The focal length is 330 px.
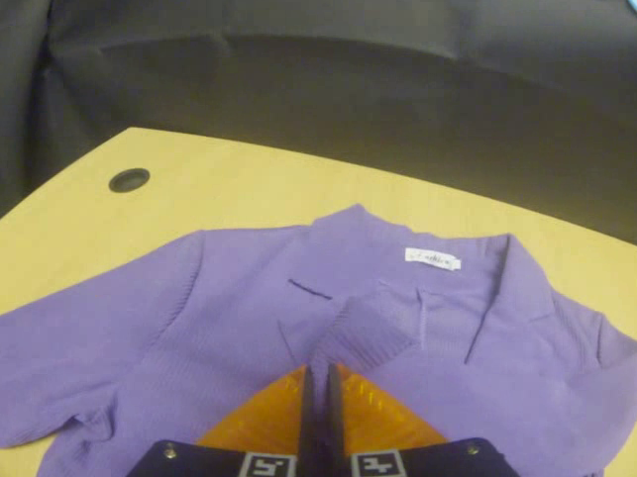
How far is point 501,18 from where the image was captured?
0.680ft

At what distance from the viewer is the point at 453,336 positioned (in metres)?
0.206

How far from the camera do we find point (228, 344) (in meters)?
0.190

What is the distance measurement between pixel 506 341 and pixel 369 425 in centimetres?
16.5

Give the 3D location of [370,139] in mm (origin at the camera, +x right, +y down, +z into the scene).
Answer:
(63, -137, 367)

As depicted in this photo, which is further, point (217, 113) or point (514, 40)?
point (217, 113)

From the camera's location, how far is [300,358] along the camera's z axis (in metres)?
0.187

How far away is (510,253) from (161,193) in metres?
0.365

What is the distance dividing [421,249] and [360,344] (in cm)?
13.2

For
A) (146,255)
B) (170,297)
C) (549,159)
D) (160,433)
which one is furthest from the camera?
(549,159)

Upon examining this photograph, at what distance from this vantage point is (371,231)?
28.8 cm

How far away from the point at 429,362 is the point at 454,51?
32.8 cm

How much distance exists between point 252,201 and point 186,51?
0.290m

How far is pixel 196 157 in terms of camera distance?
1.278 ft

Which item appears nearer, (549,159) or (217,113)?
(549,159)

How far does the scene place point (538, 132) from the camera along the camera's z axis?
0.914 ft

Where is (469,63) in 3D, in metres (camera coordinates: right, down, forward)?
(0.158, -0.207, 0.260)

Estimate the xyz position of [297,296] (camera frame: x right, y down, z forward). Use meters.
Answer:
(-0.015, 0.048, 0.228)

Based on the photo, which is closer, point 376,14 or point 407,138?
point 376,14

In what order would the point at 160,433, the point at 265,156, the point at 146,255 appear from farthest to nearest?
1. the point at 265,156
2. the point at 146,255
3. the point at 160,433

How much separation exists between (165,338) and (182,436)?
0.077 m

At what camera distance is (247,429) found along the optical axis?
0.087m

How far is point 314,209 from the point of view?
319 millimetres
